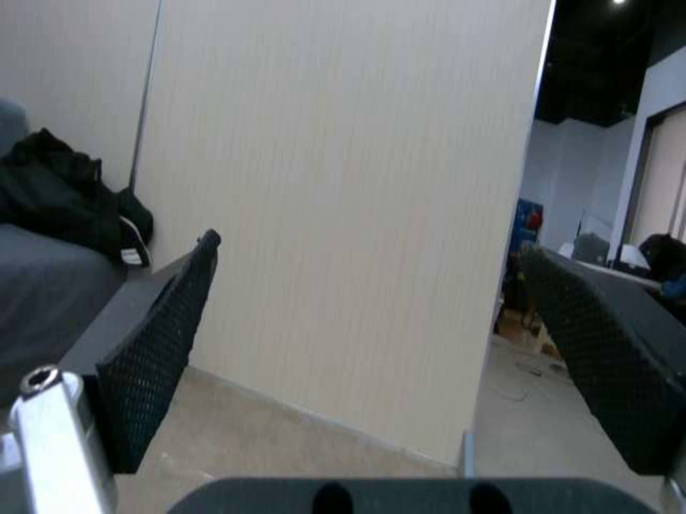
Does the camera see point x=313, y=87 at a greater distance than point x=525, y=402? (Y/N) N
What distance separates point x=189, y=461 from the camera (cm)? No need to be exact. 84
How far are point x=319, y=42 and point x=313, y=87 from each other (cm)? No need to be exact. 11
